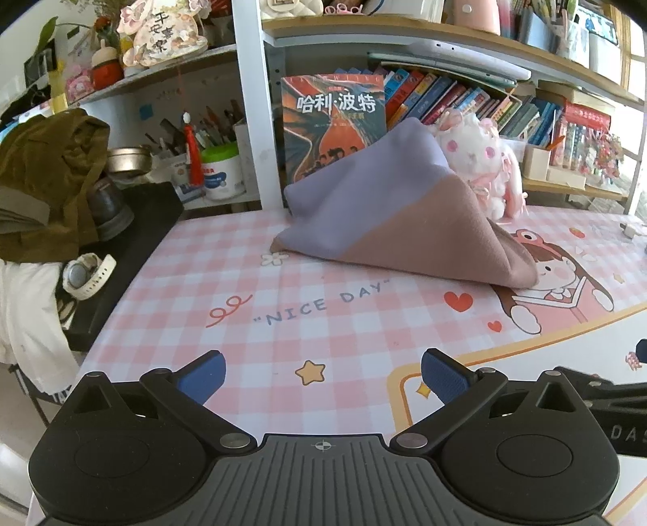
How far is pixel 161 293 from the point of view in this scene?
352 millimetres

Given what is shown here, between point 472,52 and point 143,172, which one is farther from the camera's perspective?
point 143,172

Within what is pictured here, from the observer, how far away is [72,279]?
1.050 ft

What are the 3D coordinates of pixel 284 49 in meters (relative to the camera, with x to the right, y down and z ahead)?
(-0.095, -0.546, 0.561)

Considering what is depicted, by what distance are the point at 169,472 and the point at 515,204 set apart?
54.5 centimetres

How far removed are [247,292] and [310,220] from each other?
0.413ft

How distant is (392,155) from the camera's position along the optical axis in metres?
0.391

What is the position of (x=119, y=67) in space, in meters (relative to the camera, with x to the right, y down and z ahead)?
(-0.403, -0.417, 0.380)

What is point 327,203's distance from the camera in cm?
39.2

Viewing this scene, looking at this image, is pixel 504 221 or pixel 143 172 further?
pixel 143 172

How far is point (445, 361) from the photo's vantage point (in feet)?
0.387

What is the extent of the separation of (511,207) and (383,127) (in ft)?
0.833

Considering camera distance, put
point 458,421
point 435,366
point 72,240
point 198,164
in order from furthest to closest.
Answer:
1. point 198,164
2. point 72,240
3. point 435,366
4. point 458,421

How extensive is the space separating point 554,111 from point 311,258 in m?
0.647

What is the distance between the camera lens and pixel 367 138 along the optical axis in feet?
1.385

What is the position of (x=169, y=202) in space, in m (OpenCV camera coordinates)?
(-0.292, -0.145, 0.504)

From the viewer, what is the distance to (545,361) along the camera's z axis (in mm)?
229

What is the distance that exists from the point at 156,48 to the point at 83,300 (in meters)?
0.400

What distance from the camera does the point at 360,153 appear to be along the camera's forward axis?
16.49 inches

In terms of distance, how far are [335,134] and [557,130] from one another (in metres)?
0.525

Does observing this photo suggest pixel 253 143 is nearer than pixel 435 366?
No

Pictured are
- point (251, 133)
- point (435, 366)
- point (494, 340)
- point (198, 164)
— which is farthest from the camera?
point (198, 164)

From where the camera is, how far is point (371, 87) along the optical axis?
404 mm
